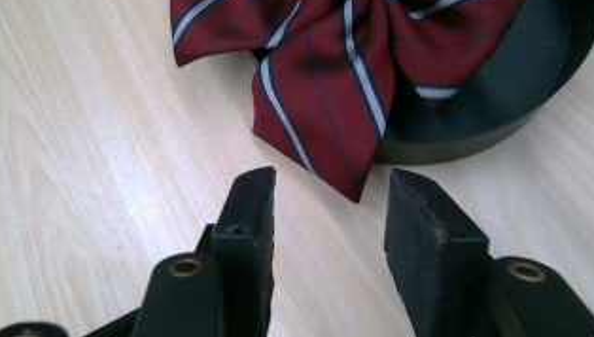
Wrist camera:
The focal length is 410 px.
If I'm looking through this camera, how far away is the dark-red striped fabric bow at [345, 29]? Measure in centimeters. The dark-red striped fabric bow at [345, 29] has a depth from the camera of 17.6cm.
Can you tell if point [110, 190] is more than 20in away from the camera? no
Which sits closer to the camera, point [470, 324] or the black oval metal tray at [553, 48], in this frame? Of point [470, 324] and the black oval metal tray at [553, 48], the shallower in depth is point [470, 324].
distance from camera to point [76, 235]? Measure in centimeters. Point [76, 235] has a depth from the camera of 20.1cm.
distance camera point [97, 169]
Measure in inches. Point [97, 169] lies at roughly 8.3in from the camera.
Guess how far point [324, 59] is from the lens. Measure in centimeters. Measured from the camera, point [324, 59] is 17.2cm away.
